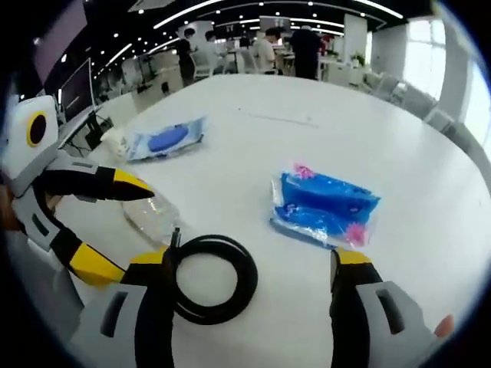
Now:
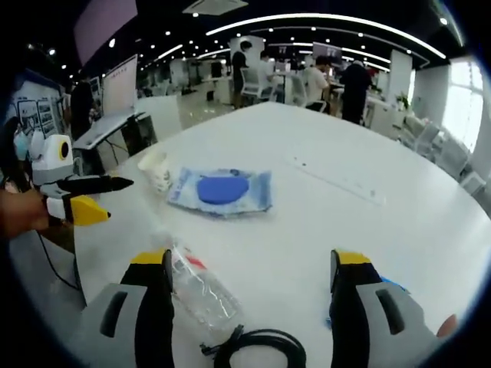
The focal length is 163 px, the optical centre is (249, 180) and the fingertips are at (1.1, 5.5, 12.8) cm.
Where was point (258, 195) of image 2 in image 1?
[194, 133]
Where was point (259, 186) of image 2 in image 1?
[196, 127]
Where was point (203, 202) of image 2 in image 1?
[152, 152]
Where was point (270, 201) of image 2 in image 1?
[201, 132]
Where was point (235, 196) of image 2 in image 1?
[177, 140]
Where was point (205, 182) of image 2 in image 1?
[154, 138]
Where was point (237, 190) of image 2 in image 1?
[178, 135]
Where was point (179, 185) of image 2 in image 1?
[134, 147]
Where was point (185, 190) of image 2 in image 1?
[139, 149]
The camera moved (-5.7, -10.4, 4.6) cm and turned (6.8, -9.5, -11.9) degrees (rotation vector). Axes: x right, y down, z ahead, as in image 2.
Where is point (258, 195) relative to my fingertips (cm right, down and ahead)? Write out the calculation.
In image 1: (194, 133)
Lens distortion: too large to triangulate
Depth ≈ 29.9 cm
Right of the camera = (x - centre x) × depth / focal length = (258 - 249) × 29.9 / 163 = 1.7 cm
Down from the camera = (y - centre y) × depth / focal length = (195 - 180) × 29.9 / 163 = 2.8 cm
From the fingertips = (right, down, depth) - fingertips = (1.7, 2.8, 29.9) - (1.1, 5.5, 12.8) = (0.6, -2.7, 17.1) cm
If I closed now, would that point be between the fingertips? no
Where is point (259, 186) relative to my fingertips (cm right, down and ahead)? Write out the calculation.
In image 1: (196, 127)
Lens distortion: too large to triangulate
Depth ≈ 31.4 cm
Right of the camera = (x - centre x) × depth / focal length = (259 - 249) × 31.4 / 163 = 1.9 cm
Down from the camera = (y - centre y) × depth / focal length = (186 - 180) × 31.4 / 163 = 1.2 cm
From the fingertips = (right, down, depth) - fingertips = (1.9, 1.2, 31.4) - (1.1, 5.5, 12.8) = (0.8, -4.3, 18.6) cm
If I closed now, would that point be between the fingertips? no
